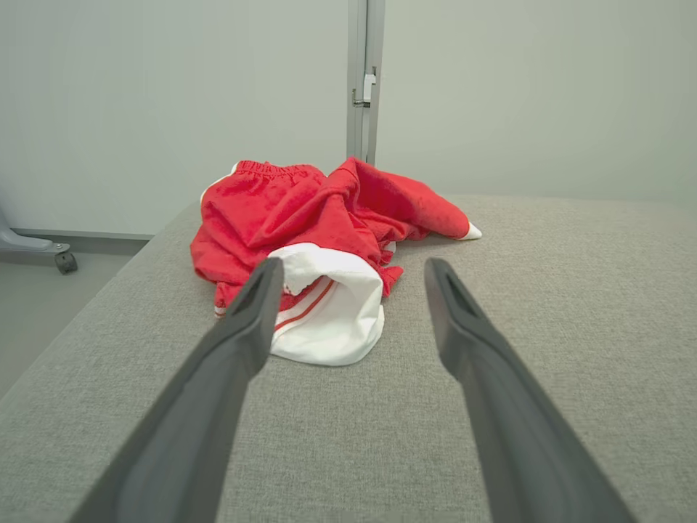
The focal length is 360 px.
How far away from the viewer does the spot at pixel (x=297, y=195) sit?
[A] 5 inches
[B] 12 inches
[B] 12 inches
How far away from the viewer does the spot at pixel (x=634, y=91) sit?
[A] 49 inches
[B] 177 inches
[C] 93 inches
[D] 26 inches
[D] 26 inches
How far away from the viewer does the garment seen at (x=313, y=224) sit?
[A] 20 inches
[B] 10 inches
[B] 10 inches
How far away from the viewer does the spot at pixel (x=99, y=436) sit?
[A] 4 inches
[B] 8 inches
[B] 8 inches
